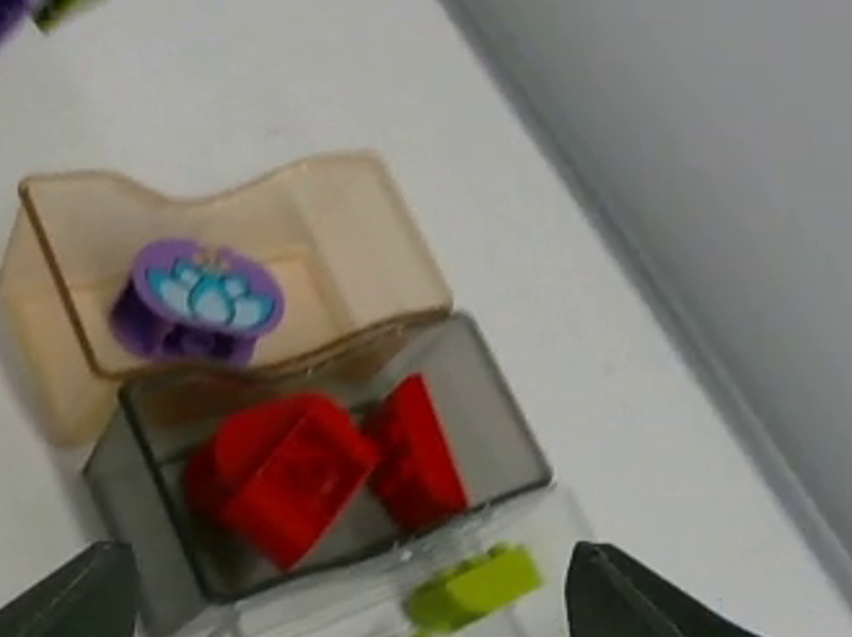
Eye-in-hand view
Which direction in the camera image, left or right, would you advise sending the gripper so it ends up farther from the purple lego @ (198, 299)?
[a] right
[b] left
a
For the purple lego @ (198, 299) to switch to the other side of the gripper, must it move left or right in the camera's view?
[a] left
[b] right
b
